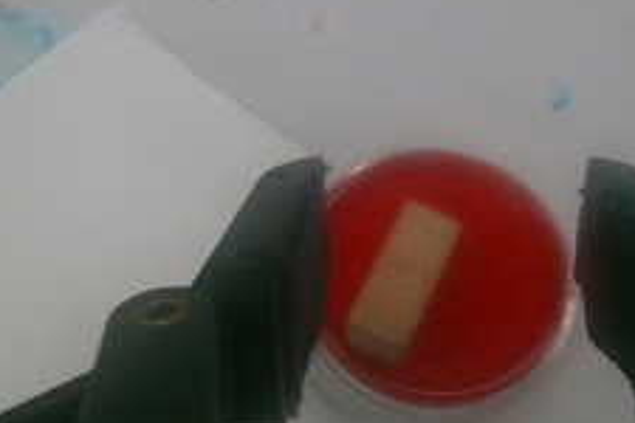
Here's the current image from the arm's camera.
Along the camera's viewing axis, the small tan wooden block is 5.8 in out.
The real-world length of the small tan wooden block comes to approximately 1.6 in.
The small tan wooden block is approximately 0.6 in in width.
